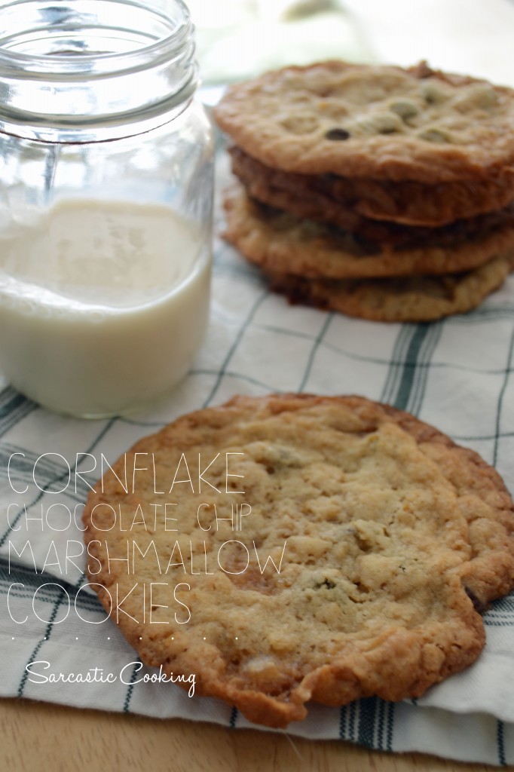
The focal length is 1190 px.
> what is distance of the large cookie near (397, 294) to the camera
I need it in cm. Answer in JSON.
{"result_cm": 49.5}
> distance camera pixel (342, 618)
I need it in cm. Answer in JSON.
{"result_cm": 37.3}
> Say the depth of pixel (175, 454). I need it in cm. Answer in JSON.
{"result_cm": 42.2}
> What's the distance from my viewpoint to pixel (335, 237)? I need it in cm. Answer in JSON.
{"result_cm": 49.2}
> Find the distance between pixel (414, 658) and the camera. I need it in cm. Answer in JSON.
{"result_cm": 36.2}
